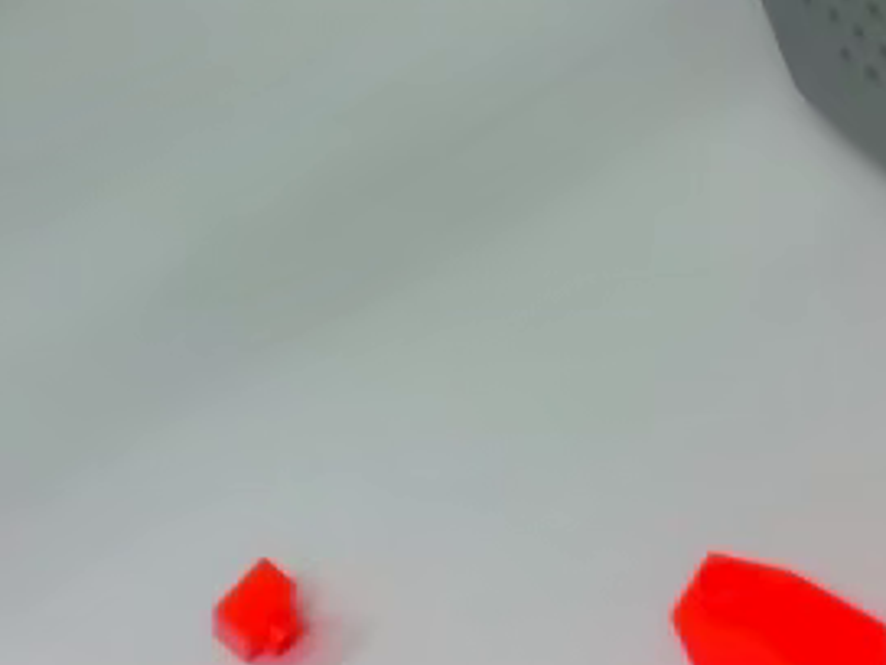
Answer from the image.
Can you confirm whether the small red block near column 258, row 607 is wider than 40 mm? (Y/N)

N

Tell me which way the small red block near column 258, row 607 should move sideways to be centred in the frame.

right

